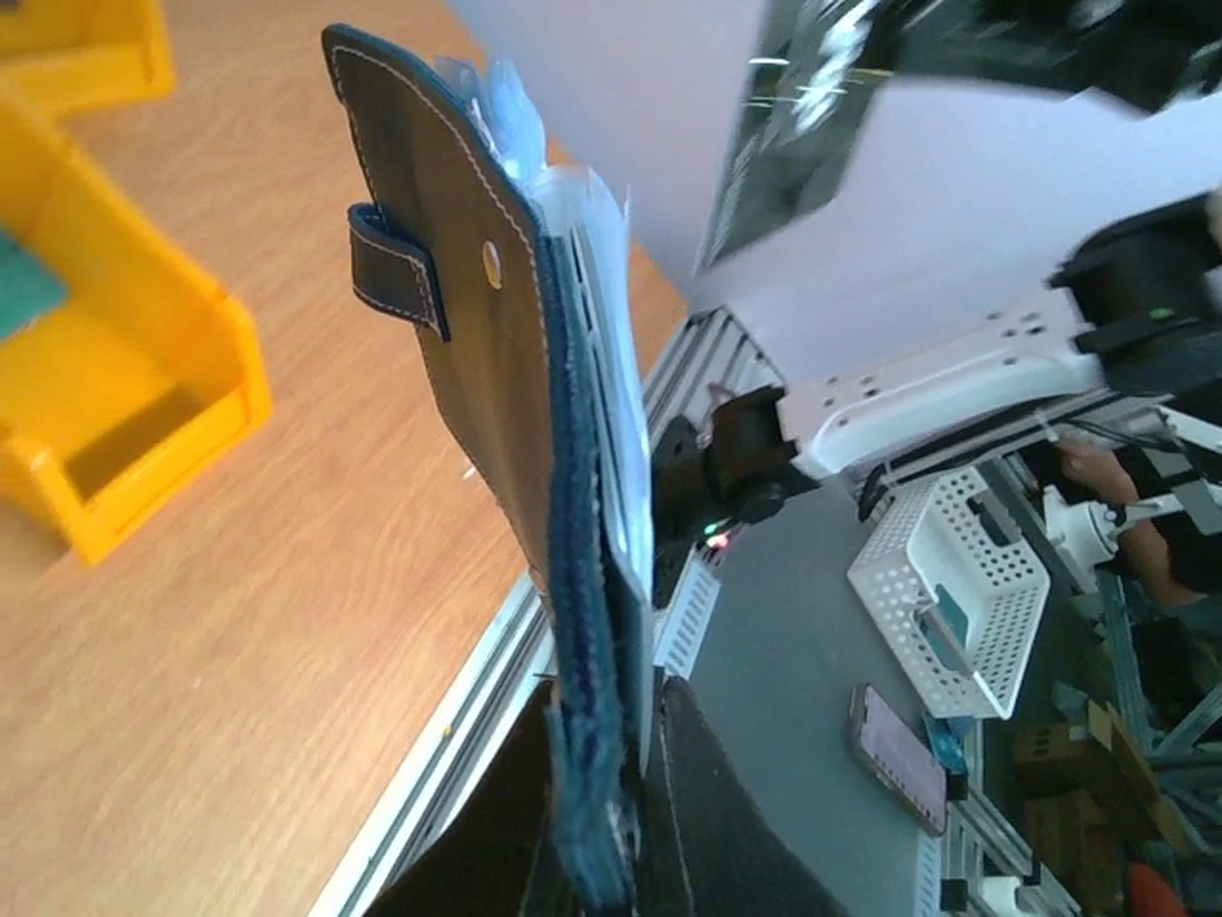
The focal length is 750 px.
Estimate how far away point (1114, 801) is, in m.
2.689
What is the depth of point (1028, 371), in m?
0.449
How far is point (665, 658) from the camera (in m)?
0.582
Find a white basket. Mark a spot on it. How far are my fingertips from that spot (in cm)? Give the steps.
Where the fingertips would meet: pixel (609, 717), depth ≈ 9.5 cm
White basket: pixel (995, 587), depth ≈ 98.2 cm
Ahead = object depth − fingertip depth = 98.2 − 9.5 = 88.7 cm
Right of the fingertips ≈ 51.6 cm
Down from the fingertips ≈ 14.4 cm
Straight-line distance = √(ahead² + right² + down²) = √(88.7² + 51.6² + 14.4²) = 103.6 cm
